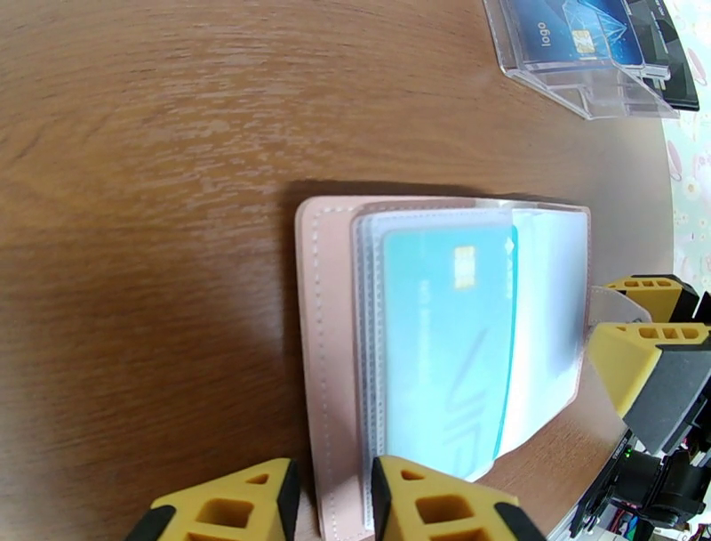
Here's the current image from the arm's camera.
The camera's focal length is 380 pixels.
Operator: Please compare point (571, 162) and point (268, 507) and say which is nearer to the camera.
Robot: point (268, 507)
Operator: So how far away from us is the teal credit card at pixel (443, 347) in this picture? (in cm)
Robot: 10.2 centimeters
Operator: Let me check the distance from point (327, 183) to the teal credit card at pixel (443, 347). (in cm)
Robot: 5.5 centimeters
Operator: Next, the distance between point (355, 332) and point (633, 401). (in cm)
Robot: 12.8 centimeters
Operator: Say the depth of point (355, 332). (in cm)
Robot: 8.8 centimeters
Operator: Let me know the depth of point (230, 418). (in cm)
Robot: 8.0 centimeters
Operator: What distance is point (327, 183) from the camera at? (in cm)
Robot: 8.5 centimeters
